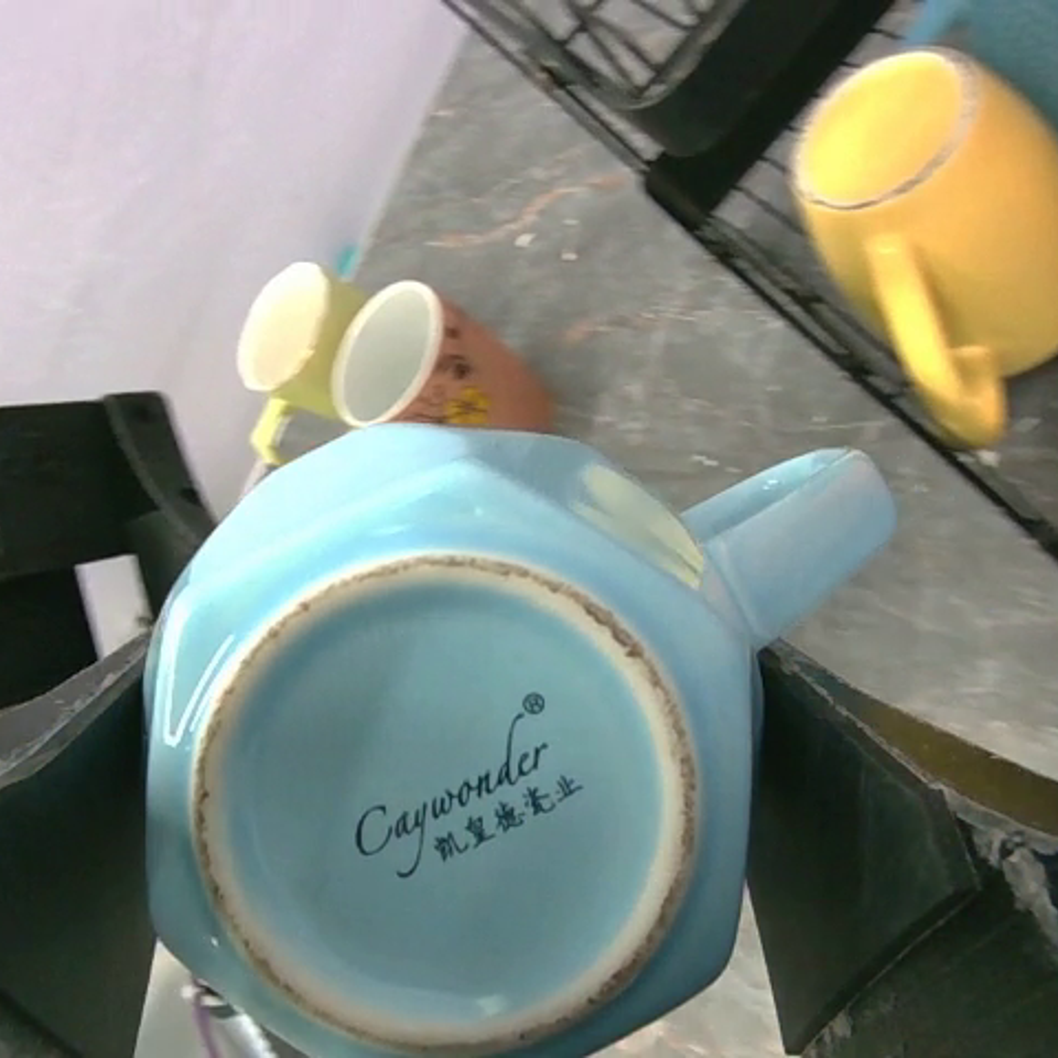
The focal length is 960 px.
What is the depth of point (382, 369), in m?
0.51
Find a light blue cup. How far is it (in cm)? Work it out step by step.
Pixel: (457, 673)
Edge pixels: (147, 727), (750, 763)
Apparent size = sqrt((750 - 147)^2 + (763 - 727)^2) = 604 px
True size: about 6.0 cm
Distance from the camera = focal length * true size / apparent size = 960 * 6.0 / 604 = 9.5 cm
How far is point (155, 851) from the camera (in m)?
0.09
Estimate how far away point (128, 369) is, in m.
0.76
